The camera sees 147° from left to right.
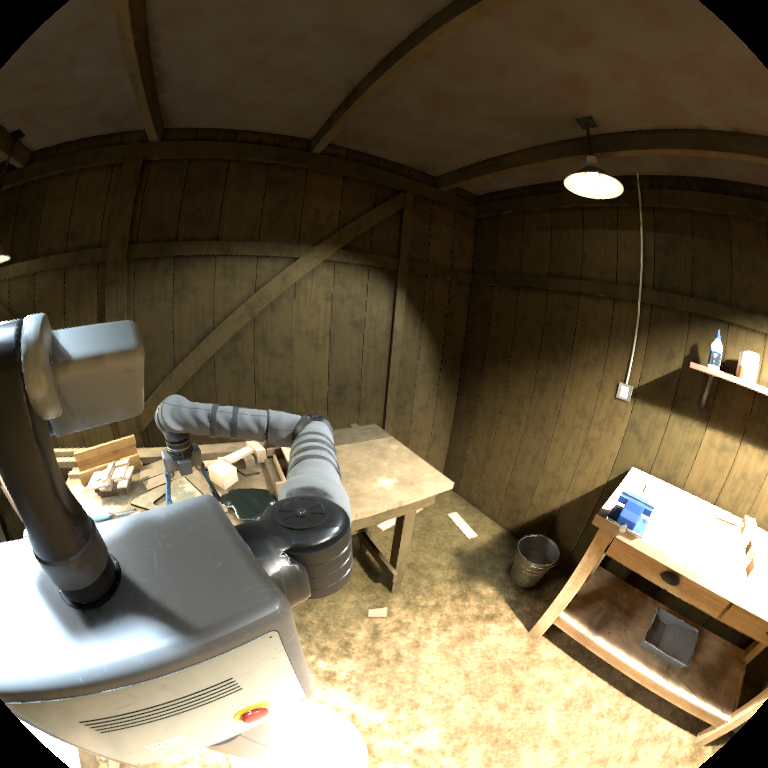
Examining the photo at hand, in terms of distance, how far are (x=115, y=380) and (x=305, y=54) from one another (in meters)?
1.235

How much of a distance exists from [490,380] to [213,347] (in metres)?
1.777

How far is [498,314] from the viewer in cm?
193.2

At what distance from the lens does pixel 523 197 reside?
1.547m

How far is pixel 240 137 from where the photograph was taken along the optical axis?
41.70 inches

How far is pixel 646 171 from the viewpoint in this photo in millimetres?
827

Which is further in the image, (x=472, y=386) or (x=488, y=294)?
(x=472, y=386)

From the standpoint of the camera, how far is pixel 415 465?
1372 mm

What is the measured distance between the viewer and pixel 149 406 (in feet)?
3.959

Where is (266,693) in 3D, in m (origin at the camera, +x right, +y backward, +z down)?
(-0.117, -0.165, 0.308)

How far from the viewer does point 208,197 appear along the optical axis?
1105 millimetres

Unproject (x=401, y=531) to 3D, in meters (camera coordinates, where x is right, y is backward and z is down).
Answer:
(0.081, -1.263, 0.679)

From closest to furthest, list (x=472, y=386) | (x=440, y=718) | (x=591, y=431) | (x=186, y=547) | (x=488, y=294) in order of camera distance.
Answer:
(x=186, y=547) < (x=440, y=718) < (x=591, y=431) < (x=488, y=294) < (x=472, y=386)

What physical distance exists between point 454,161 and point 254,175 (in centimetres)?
115.5

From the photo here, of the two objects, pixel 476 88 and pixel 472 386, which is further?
pixel 472 386

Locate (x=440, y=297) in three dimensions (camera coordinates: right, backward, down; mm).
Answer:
(394, -2003, -603)

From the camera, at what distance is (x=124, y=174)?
79.1cm

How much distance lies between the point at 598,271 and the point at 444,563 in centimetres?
196.7

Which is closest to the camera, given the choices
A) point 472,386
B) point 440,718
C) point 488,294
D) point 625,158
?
point 440,718

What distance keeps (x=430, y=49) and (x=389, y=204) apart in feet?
3.665

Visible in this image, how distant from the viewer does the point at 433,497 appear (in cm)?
125.5

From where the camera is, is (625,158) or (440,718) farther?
(625,158)

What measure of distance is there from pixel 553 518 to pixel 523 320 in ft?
4.309
